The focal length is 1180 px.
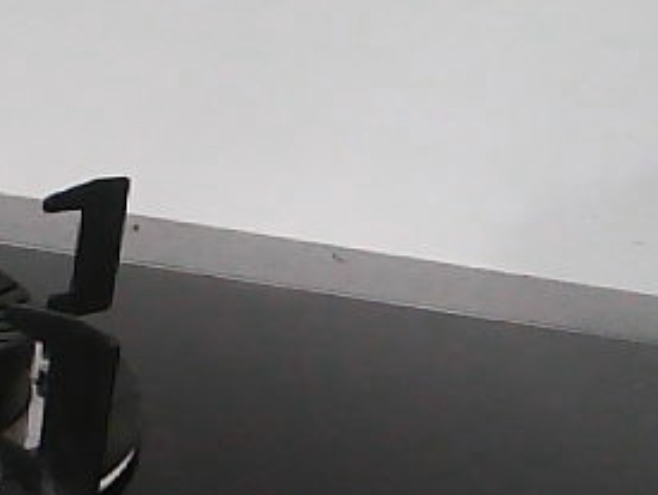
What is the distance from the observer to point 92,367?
0.262 meters

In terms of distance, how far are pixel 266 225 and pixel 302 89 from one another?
71mm

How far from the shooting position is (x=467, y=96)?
597 mm

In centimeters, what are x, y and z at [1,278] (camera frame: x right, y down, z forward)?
(-10.3, 1.0, 36.2)

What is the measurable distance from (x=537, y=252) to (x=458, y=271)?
0.045 m

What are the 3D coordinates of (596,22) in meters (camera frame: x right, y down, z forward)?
(0.127, -0.108, 0.595)

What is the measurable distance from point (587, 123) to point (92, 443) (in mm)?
401

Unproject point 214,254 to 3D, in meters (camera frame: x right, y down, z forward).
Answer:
(-0.054, 0.003, 0.553)

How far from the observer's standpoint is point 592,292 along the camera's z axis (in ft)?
2.043

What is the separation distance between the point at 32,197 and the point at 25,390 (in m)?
0.271

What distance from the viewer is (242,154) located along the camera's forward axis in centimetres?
58.9

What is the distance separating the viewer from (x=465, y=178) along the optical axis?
0.610m

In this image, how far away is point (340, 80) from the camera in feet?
1.920

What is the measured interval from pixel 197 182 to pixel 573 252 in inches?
7.78

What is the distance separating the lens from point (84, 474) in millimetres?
271

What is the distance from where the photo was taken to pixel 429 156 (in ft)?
1.980

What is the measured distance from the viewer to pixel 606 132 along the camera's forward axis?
0.613 meters

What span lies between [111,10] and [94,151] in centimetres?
6.9
